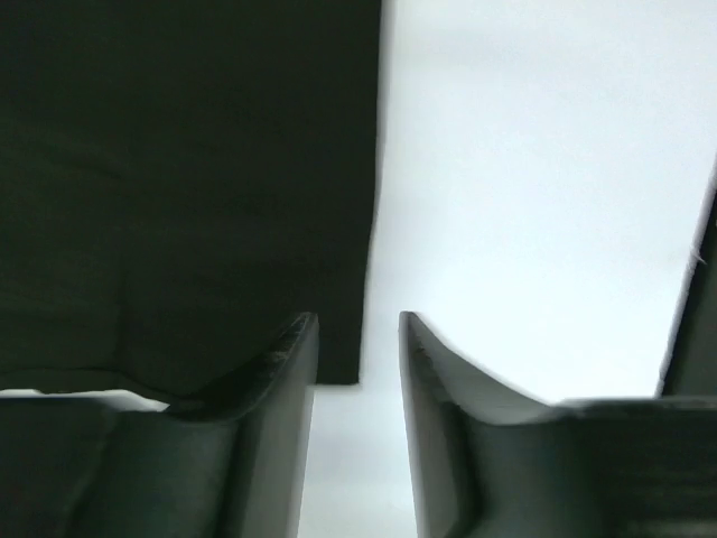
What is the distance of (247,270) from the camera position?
197mm

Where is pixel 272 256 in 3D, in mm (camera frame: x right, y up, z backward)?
(-41, 6, -195)

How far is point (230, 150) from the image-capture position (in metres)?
0.183

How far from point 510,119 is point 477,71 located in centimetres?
2.3

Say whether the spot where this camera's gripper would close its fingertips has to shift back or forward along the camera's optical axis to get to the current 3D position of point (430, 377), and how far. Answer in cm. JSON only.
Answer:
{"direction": "back", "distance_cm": 5.8}

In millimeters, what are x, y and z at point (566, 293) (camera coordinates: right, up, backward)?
(91, -11, -196)

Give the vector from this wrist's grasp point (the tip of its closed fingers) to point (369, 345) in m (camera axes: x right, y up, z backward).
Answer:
(0.004, -0.018, -0.055)

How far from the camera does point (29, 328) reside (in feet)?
0.677

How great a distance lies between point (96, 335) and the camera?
0.677ft

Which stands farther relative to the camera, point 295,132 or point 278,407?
point 295,132

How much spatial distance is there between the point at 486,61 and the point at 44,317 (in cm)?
23.0

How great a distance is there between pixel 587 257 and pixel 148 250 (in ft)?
0.643

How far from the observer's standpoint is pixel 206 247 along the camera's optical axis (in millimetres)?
194

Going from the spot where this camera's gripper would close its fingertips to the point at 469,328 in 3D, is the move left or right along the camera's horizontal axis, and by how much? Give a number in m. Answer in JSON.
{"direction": "right", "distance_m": 0.050}

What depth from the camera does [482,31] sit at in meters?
0.171

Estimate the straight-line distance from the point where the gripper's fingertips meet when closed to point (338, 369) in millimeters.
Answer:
66

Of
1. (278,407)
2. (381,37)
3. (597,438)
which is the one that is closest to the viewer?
(597,438)

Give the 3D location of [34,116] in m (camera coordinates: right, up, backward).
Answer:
(-0.138, 0.064, -0.179)

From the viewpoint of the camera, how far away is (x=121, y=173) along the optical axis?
7.31 inches

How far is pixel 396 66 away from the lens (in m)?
0.175

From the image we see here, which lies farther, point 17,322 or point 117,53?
point 17,322

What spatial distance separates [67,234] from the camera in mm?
193

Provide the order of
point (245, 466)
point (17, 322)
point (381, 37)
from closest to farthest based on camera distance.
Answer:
point (245, 466), point (381, 37), point (17, 322)

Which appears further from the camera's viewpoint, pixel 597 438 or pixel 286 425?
pixel 286 425

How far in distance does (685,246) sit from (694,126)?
1.97 inches

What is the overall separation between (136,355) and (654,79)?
0.258 m

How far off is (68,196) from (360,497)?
0.660ft
